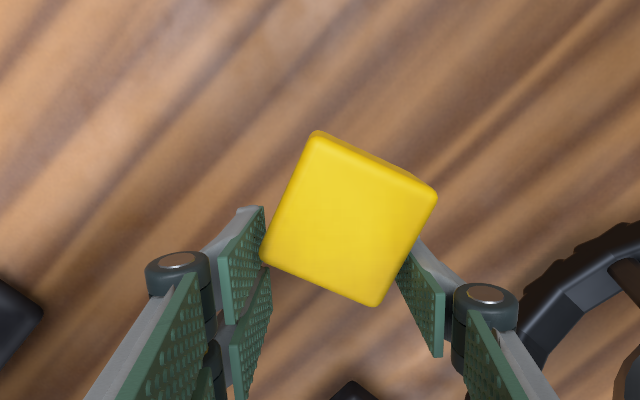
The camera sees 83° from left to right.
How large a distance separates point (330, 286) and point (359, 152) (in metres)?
0.059

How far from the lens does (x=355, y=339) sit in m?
0.291

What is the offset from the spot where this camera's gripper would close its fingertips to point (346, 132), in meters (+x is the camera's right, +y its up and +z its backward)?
(0.013, 0.082, -0.079)

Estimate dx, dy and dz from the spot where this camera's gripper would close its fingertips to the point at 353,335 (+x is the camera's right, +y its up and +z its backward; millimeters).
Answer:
(21, -73, -118)

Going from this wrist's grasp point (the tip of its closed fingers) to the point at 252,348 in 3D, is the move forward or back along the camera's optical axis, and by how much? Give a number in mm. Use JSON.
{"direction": "back", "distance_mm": 24}

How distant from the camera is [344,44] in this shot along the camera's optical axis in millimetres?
237

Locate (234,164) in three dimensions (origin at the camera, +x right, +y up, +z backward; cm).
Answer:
(-6.0, 2.5, -25.6)

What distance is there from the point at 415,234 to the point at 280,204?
5.8 cm

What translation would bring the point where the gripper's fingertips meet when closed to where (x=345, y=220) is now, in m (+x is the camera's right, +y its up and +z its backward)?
(0.005, 0.027, 0.022)

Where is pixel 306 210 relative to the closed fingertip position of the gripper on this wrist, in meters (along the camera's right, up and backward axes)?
(-0.011, 0.031, 0.023)

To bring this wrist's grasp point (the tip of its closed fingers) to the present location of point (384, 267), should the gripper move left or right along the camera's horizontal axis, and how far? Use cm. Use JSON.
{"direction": "right", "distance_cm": 2.2}

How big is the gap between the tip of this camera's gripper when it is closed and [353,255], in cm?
2.4

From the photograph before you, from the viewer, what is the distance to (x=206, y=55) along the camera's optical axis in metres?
0.238

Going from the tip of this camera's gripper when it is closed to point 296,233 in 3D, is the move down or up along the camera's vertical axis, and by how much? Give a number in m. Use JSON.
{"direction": "up", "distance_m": 0.022}

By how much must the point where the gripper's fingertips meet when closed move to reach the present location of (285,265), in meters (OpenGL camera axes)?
(-0.020, 0.008, 0.017)

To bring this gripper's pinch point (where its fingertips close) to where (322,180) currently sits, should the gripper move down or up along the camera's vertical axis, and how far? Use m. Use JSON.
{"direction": "up", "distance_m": 0.044}

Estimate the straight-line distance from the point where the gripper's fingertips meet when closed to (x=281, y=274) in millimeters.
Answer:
112

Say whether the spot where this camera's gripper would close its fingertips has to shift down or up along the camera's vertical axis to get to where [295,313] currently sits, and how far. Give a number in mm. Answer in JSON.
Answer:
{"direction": "down", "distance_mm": 53}

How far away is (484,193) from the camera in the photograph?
262 millimetres

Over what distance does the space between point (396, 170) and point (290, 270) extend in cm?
6.2
